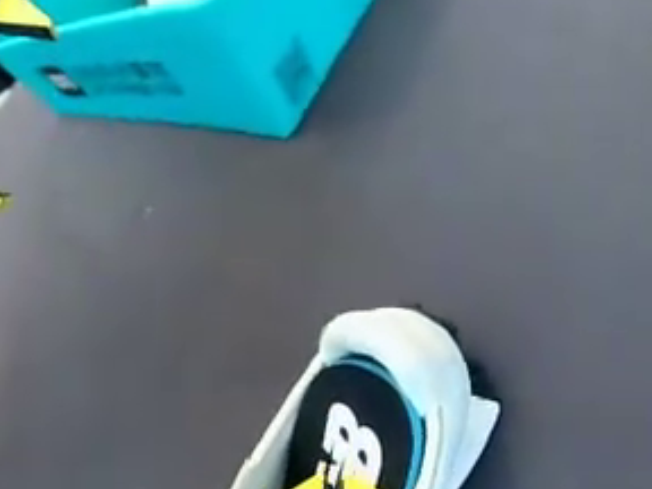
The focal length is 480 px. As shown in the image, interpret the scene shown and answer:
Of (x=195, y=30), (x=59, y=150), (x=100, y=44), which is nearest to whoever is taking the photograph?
(x=195, y=30)

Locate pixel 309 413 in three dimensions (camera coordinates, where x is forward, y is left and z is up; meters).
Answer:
(0.193, 0.007, -0.071)

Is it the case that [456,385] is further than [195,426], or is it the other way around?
[195,426]

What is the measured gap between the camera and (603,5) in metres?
0.339

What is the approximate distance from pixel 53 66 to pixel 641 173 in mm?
509

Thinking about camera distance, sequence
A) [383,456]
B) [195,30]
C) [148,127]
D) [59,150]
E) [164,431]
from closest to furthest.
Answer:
[383,456] < [195,30] < [164,431] < [148,127] < [59,150]

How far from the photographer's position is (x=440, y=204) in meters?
0.305

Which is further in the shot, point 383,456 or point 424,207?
point 424,207

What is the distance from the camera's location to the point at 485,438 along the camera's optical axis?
227 millimetres

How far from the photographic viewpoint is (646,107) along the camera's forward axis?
0.287m

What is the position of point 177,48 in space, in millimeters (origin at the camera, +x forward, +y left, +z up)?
(301, 102, 138)

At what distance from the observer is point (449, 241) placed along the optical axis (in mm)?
293

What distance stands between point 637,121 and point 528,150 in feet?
0.303

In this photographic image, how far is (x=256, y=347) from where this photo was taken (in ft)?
0.994

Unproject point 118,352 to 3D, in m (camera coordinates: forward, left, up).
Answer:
(0.338, 0.161, -0.080)

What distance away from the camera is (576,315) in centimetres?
24.8

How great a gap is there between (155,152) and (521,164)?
0.313 meters

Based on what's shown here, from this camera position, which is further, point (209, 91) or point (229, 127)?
point (229, 127)

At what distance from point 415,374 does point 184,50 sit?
0.865 feet

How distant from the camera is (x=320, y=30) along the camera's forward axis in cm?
35.5

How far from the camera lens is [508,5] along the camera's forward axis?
367 mm

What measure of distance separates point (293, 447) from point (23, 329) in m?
0.338

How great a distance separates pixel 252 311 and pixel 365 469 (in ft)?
0.529
